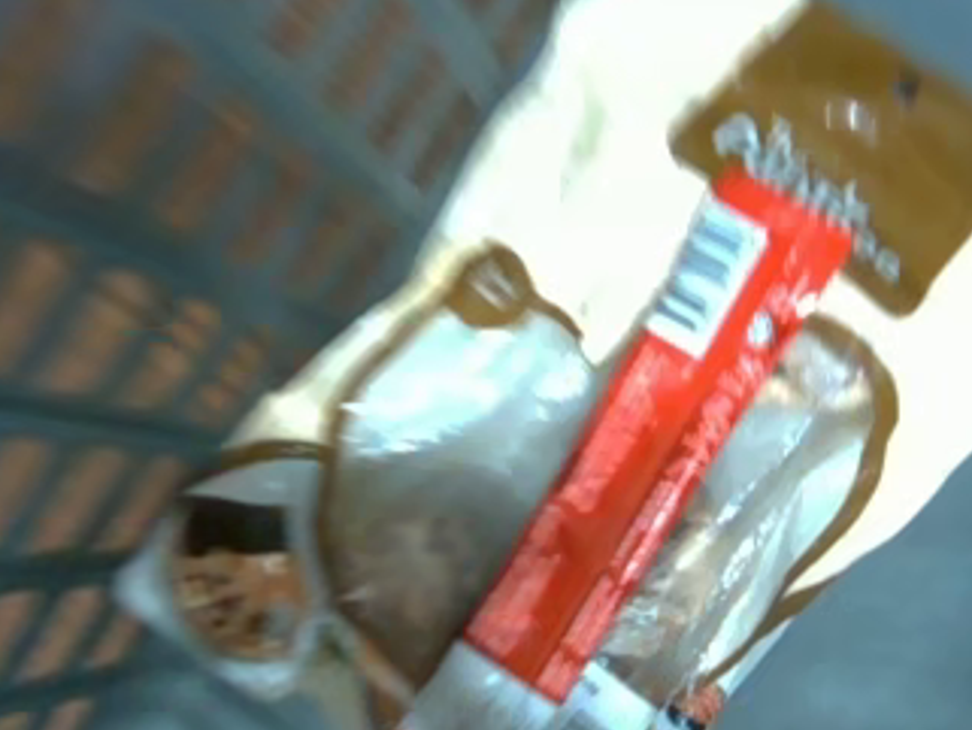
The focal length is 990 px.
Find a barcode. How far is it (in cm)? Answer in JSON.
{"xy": [725, 243], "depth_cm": 22.7}
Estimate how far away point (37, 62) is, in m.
0.13
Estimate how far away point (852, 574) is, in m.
0.24
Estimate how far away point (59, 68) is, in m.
0.13
